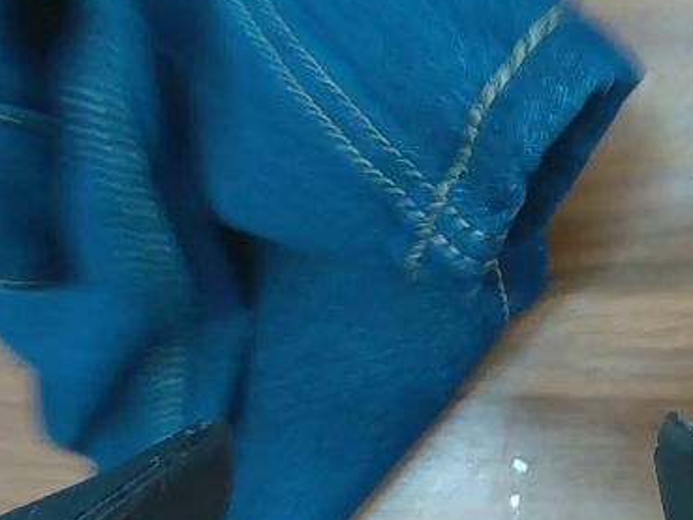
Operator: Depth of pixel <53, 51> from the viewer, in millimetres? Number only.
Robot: 164
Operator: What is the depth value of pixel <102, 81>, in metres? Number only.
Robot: 0.159
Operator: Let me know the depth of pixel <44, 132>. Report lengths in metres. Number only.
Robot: 0.166
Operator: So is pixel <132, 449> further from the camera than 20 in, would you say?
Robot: nope
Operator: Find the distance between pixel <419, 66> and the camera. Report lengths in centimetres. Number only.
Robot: 12.2
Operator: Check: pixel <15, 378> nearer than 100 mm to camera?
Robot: nope
